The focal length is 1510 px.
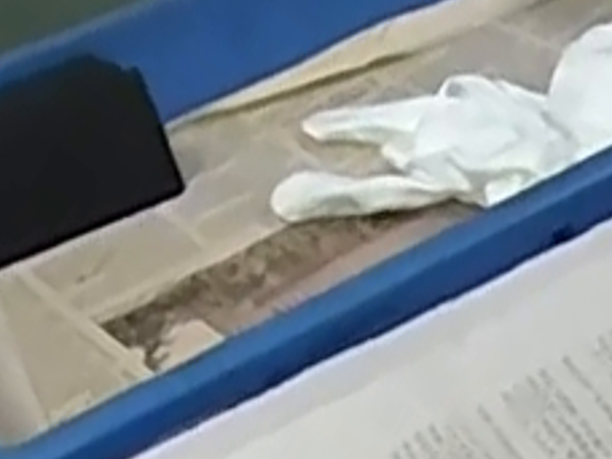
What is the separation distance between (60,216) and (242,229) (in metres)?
0.07

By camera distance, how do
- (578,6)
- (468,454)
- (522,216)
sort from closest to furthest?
1. (468,454)
2. (522,216)
3. (578,6)

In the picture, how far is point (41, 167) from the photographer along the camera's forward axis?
0.59m

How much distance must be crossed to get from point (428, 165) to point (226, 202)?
0.09m

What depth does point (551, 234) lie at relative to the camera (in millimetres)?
445

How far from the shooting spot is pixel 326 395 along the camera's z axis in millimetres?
402

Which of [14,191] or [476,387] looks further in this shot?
[14,191]

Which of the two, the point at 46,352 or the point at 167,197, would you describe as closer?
the point at 46,352

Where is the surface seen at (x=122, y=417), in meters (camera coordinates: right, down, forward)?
(-0.048, 0.049, 0.398)

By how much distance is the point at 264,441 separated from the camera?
1.291ft

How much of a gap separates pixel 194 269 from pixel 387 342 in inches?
6.25

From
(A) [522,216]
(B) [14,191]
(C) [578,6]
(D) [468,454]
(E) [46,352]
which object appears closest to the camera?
(D) [468,454]

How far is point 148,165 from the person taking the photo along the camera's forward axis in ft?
1.96

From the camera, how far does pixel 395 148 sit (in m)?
0.58

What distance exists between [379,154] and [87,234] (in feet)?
0.38

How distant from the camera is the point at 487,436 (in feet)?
1.29

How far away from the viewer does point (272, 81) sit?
639 mm

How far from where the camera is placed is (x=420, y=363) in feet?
1.34

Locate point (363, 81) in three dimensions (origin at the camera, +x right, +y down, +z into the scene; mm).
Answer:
(24, -62, 635)

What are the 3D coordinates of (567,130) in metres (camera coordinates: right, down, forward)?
(0.094, -0.036, 0.536)

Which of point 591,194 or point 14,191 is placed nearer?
point 591,194

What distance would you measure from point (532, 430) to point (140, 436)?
102 mm

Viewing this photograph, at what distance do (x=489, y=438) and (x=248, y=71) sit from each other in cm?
29.0
